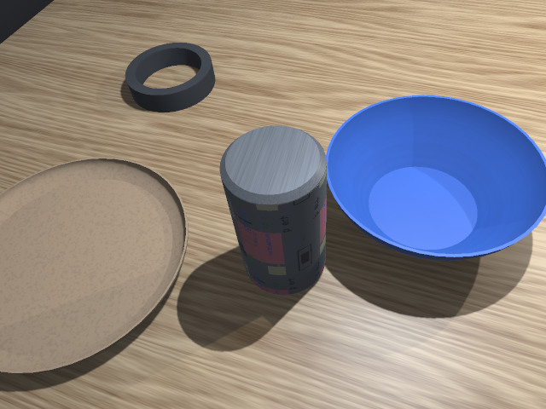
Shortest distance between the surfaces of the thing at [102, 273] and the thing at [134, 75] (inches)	3.5 inches
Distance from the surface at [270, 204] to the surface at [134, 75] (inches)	12.9 inches
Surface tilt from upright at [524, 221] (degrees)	30 degrees
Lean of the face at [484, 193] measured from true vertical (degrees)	43 degrees
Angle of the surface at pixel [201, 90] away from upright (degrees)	0 degrees
